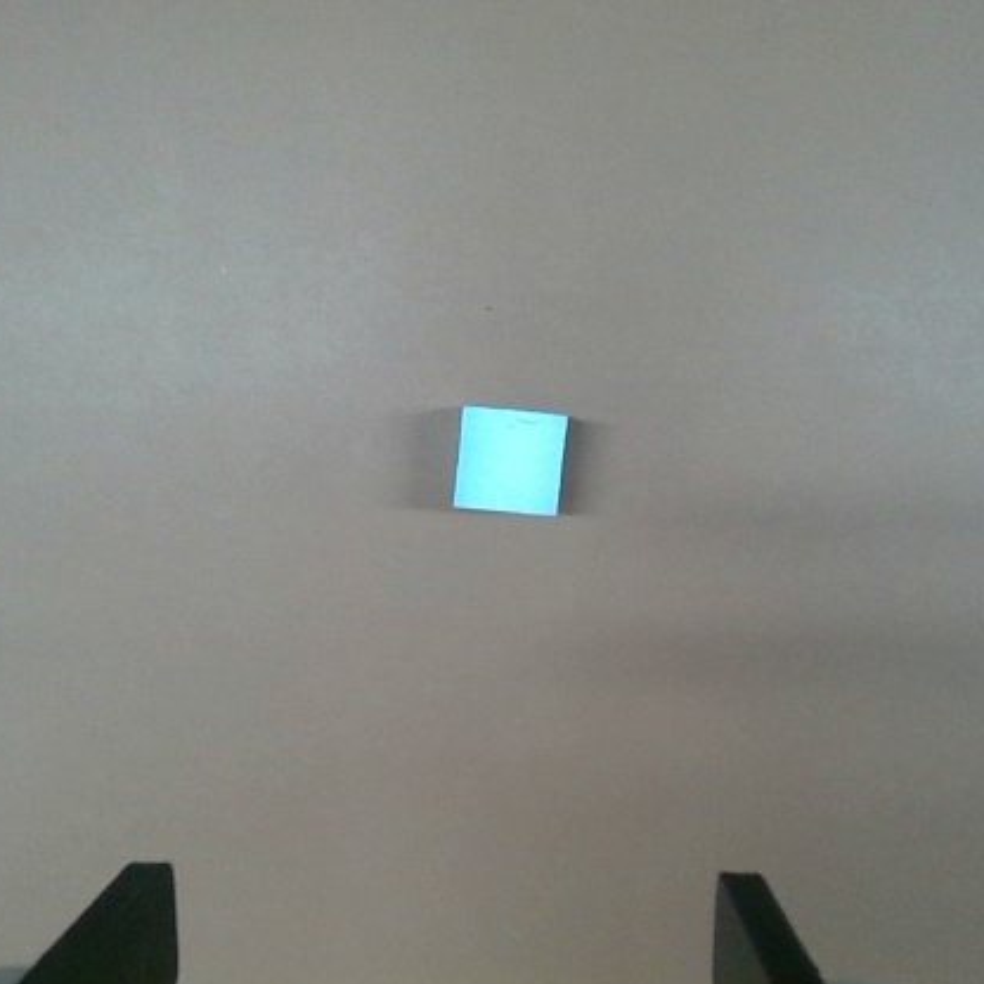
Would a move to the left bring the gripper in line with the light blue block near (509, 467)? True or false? false
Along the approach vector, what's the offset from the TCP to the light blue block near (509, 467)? around 38.5 centimetres
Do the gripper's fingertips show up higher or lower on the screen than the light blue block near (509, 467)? lower
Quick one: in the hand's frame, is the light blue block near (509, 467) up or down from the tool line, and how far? up: 9.4 centimetres
